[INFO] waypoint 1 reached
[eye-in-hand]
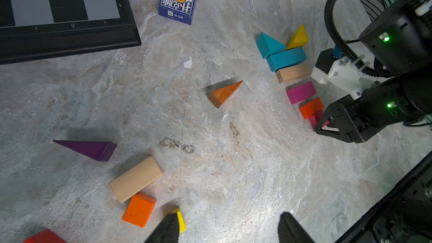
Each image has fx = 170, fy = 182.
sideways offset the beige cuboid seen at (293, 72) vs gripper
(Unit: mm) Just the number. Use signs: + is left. -138
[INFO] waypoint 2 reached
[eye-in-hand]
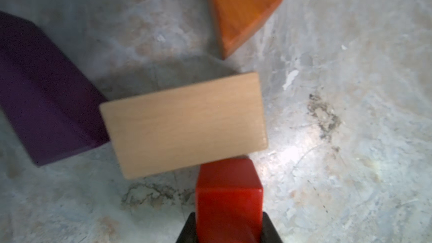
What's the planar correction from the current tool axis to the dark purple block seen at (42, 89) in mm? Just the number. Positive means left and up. +68, +71
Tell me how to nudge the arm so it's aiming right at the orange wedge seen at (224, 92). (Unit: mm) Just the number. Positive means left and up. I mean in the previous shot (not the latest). +4, +7
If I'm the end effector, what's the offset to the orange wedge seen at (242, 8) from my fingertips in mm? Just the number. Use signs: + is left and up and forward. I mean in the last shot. -5, +95, +4
